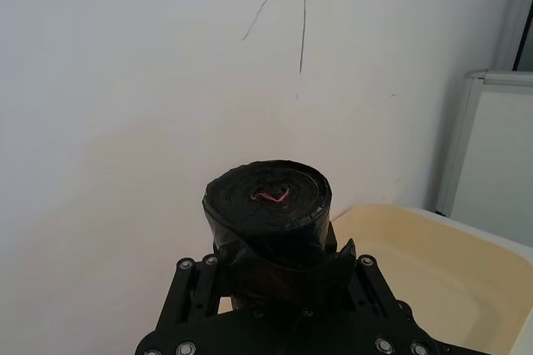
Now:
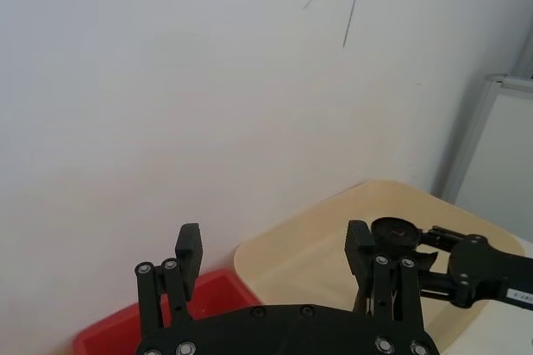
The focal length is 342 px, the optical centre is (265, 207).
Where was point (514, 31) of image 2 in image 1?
[488, 23]
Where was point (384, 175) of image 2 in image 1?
[371, 197]
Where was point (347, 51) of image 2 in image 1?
[305, 76]
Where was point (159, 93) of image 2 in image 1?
[74, 169]
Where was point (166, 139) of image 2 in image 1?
[94, 218]
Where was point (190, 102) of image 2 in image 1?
[117, 170]
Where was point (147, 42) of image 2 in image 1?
[42, 114]
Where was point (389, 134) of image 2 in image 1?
[369, 154]
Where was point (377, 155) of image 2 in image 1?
[359, 178]
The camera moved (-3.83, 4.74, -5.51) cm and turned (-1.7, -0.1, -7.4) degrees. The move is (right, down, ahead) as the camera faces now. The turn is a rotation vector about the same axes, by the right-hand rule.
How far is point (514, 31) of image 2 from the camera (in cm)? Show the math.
Same point in image 1: (488, 23)
Lens distortion: small
Without the rotation = (488, 23) rotated by (1.7, 0.1, 7.4) degrees = (515, 41)
Disparity in y = 41 − 31 = 10 px
Pixels from centre = 41 − 207 = -166 px
Depth = (focal length × move down − pixels from centre × move ahead) / disparity = (342 × 4.74 − (-166) × (-5.51)) / 10 = (1621.08 − 914.66) / 10 = 706.42 / 10 = 70.6 cm
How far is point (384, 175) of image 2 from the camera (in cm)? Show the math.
Same point in image 1: (371, 197)
Lens distortion: small
Without the rotation = (371, 197) rotated by (1.7, 0.1, 7.4) degrees = (373, 201)
Disparity in y = 201 − 175 = 26 px
Pixels from centre = 201 − 207 = -6 px
Depth = (focal length × move down − pixels from centre × move ahead) / disparity = (342 × 4.74 − (-6) × (-5.51)) / 26 = (1621.08 − 33.06) / 26 = 1588.02 / 26 = 61.1 cm
